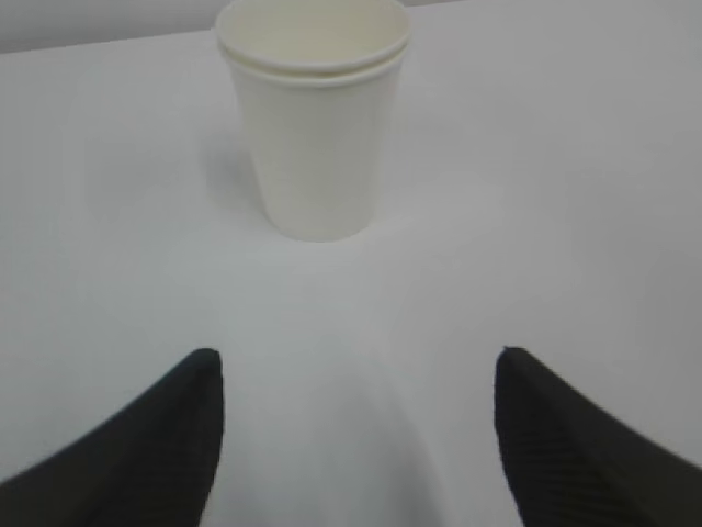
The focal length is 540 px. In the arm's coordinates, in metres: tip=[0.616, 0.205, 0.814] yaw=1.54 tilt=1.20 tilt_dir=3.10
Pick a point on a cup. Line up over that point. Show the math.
Cup: at (340, 65)
Where the gripper would land: (350, 500)
Gap right in the picture ≈ -0.008 m
Gap up in the picture ≈ 0.102 m
Picture right, in the arm's axes = (cos(yaw), sin(yaw)) = (cos(1.54), sin(1.54)) = (0.031, 1.000)
Picture up, in the arm's axes = (-sin(yaw), cos(yaw)) = (-1.000, 0.031)
Move = gap right × picture right + gap up × picture up = -0.008 × (0.031, 1.000) + 0.102 × (-1.000, 0.031) = (-0.102, -0.005) m
Target = tip + move = (0.616, 0.205) + (-0.102, -0.005) = (0.514, 0.200) m
Length of the move = √((-0.102)² + (-0.005)²) = 0.102 m
Lined up to begin with (within 0.02 m)? 0.102 ≥ 0.02, so no
